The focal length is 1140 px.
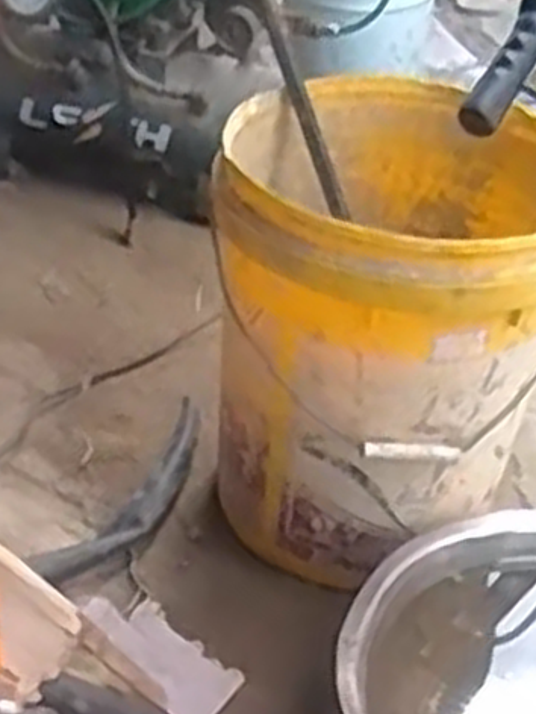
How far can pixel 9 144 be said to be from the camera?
157.6cm

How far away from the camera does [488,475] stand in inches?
39.27

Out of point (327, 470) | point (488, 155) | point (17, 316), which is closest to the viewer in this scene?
point (327, 470)

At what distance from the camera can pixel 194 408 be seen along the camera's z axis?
3.897ft

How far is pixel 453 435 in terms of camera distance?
92.9cm

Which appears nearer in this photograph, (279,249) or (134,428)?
(279,249)

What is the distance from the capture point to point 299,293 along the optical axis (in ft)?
2.85

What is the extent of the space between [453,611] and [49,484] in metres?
0.40

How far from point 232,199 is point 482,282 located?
206 mm

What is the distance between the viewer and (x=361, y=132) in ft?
3.56

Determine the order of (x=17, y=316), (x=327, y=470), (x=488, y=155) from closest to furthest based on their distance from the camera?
(x=327, y=470) → (x=488, y=155) → (x=17, y=316)

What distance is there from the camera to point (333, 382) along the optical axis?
893 millimetres

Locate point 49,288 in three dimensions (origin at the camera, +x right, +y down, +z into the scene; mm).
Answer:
(-269, -83, 1393)

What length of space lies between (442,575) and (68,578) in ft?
1.06

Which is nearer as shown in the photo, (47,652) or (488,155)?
(47,652)

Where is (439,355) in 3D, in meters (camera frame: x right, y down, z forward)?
(0.130, 0.000, 0.872)

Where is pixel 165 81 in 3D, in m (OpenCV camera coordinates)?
(-0.135, -0.359, 1.513)

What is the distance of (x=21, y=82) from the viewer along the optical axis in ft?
5.06

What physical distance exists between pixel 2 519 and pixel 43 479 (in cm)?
6.6

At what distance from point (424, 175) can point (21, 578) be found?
53.2 cm

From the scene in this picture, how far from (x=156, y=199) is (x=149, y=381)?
0.42 metres

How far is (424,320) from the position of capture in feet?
2.76
